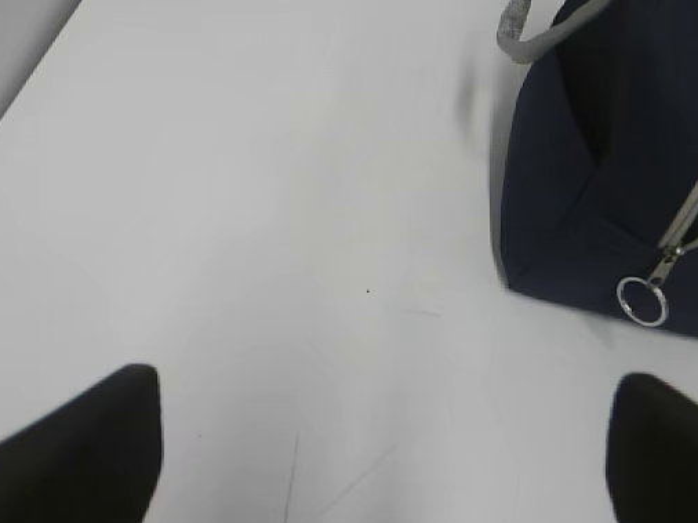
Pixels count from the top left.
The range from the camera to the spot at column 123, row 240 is 0.452 m.
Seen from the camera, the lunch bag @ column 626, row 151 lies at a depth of 0.322 m.
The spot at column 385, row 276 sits 0.440 m from the camera.
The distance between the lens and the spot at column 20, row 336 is 0.407 m.
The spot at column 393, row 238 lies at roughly 0.460 m from the camera.
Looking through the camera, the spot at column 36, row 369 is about 0.394 m away.
